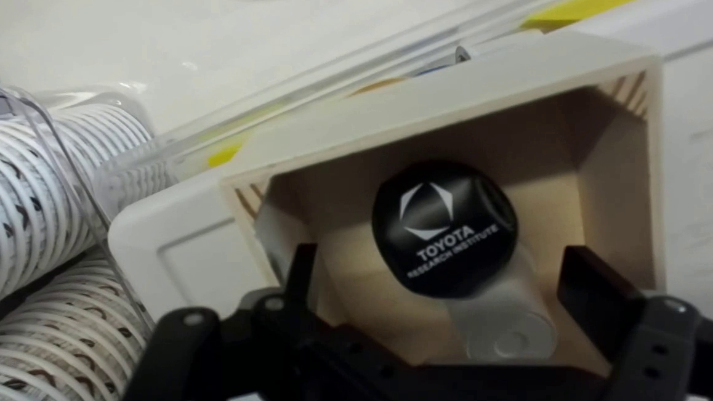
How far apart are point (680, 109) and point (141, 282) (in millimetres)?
259

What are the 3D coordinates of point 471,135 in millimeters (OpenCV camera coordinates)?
(50, -29, 200)

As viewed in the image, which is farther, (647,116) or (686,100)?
(686,100)

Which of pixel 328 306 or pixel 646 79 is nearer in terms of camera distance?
pixel 646 79

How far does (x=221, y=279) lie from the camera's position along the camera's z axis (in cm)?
22.8

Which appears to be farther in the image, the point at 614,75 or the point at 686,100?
the point at 686,100

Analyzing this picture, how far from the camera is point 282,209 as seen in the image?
182 mm

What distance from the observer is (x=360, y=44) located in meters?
0.30

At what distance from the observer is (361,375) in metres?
0.08

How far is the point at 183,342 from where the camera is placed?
0.10 m

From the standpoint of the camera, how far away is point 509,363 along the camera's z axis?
0.18 meters

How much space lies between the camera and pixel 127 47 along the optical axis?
0.32 meters

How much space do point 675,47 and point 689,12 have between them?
0.041 feet

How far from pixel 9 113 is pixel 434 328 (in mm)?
253

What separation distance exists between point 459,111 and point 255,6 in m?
0.22

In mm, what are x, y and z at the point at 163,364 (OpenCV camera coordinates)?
(-40, 34, 92)

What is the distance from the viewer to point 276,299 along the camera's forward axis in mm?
116

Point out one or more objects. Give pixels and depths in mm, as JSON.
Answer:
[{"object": "whitish cylinder", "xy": [507, 322], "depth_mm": 182}]
